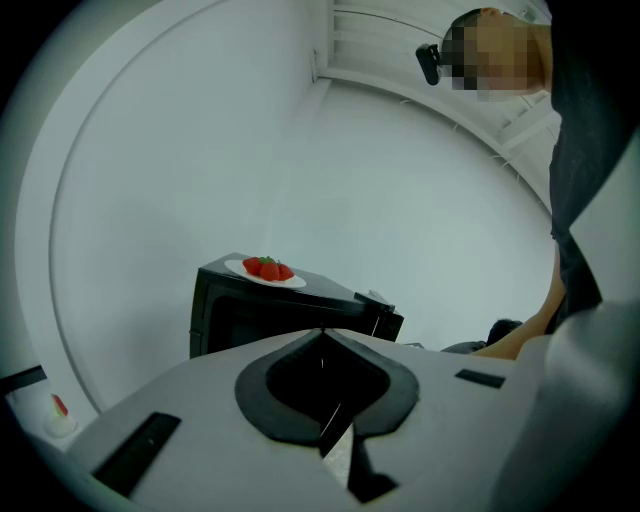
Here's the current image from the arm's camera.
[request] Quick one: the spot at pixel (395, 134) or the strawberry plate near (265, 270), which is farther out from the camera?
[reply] The spot at pixel (395, 134)
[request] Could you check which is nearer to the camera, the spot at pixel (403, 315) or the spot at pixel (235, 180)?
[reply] The spot at pixel (235, 180)
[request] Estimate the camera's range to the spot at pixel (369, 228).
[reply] 97 cm
